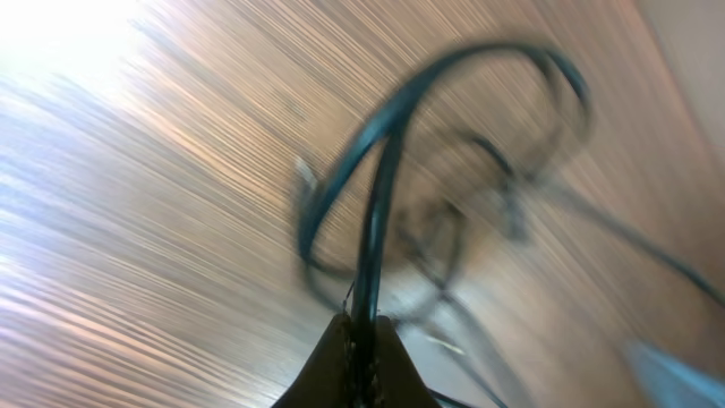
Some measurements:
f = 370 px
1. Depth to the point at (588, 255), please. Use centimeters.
43 centimeters
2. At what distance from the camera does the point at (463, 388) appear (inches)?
16 inches
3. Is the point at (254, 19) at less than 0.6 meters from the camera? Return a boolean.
True
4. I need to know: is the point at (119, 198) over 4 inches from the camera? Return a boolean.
True
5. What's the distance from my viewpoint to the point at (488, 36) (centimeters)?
33 centimeters
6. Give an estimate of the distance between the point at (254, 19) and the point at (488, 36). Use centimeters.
20 centimeters
